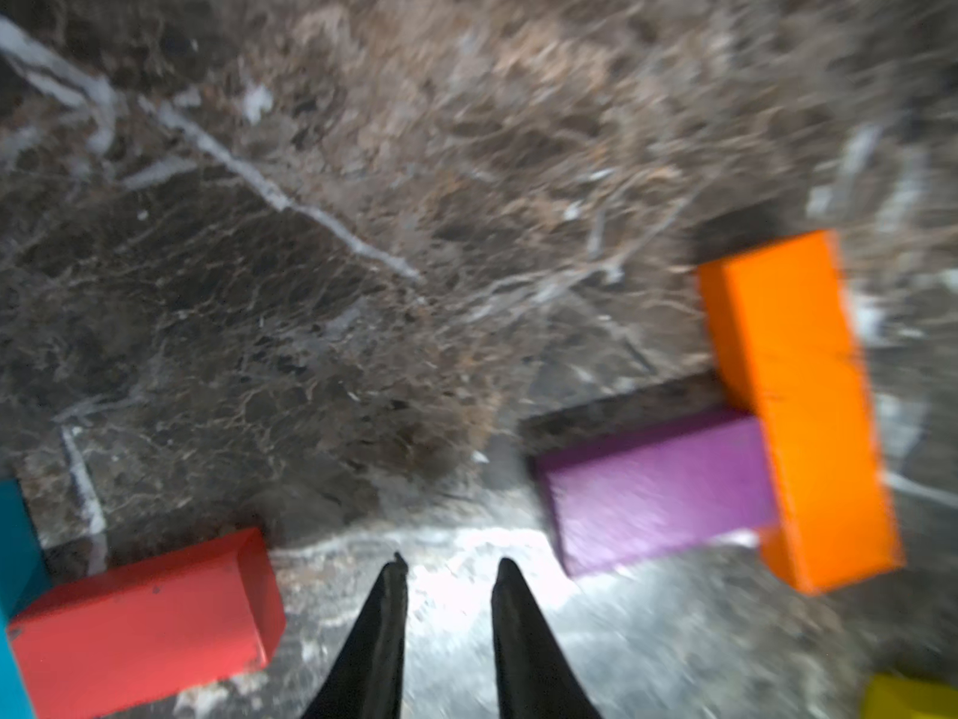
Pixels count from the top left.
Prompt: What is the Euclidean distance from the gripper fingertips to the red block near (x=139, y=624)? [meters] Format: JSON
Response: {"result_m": 0.079}

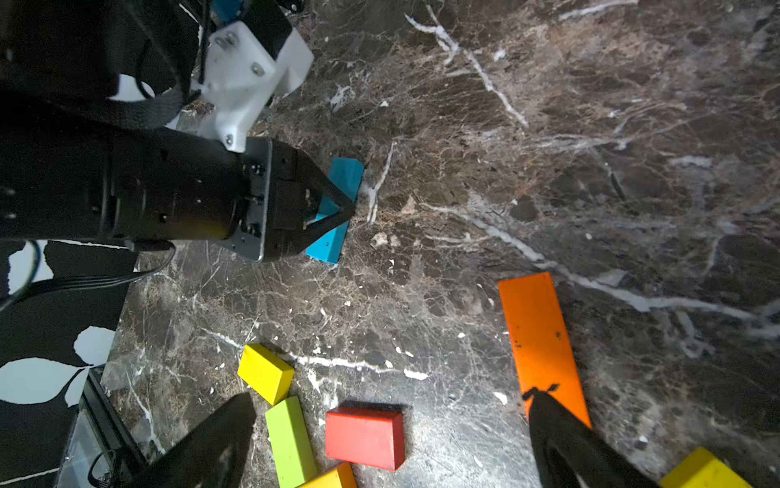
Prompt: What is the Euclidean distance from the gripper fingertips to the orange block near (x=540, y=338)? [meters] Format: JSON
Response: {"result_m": 0.103}

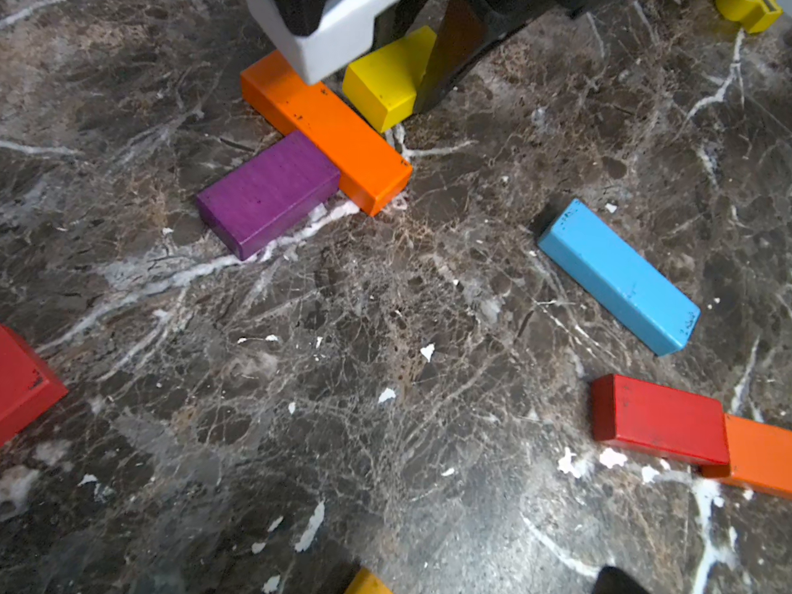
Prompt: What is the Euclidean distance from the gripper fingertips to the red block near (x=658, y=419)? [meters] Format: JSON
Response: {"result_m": 0.162}

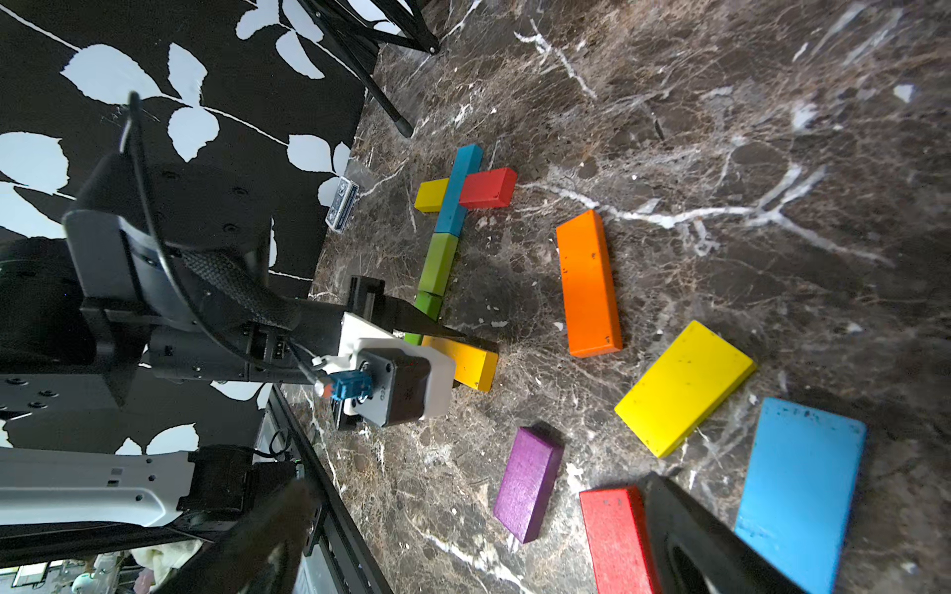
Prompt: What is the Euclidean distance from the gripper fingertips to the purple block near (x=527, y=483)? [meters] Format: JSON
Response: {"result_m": 0.133}

